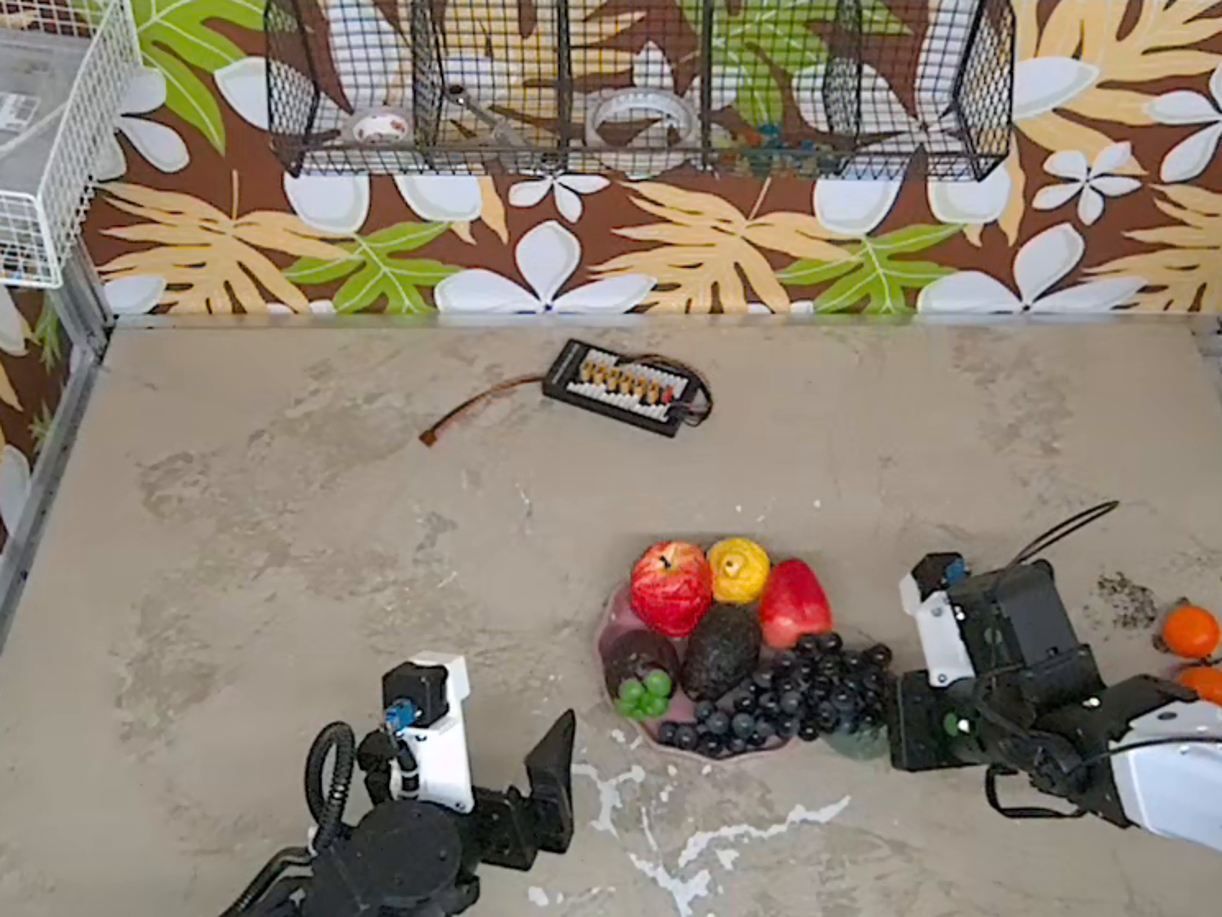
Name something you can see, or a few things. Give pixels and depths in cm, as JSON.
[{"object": "pink polka dot plate", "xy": [644, 723], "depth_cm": 92.6}, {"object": "red apple", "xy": [669, 587], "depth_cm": 94.3}, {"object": "black grape bunch", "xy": [748, 718], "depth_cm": 90.4}, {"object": "black wire basket", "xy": [572, 45], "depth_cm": 98.5}]
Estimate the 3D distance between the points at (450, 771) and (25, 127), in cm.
55.3
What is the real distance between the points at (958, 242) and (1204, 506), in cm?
33.7
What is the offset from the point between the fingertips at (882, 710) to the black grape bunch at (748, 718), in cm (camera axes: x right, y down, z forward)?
-10.6, 0.2, -2.1
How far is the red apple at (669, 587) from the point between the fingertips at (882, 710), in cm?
18.8
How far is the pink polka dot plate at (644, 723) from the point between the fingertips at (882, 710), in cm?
18.3
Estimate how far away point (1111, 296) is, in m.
1.244
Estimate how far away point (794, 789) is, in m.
0.916
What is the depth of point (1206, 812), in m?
0.596
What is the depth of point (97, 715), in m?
0.964
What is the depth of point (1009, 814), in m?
0.777
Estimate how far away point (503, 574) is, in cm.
104.7
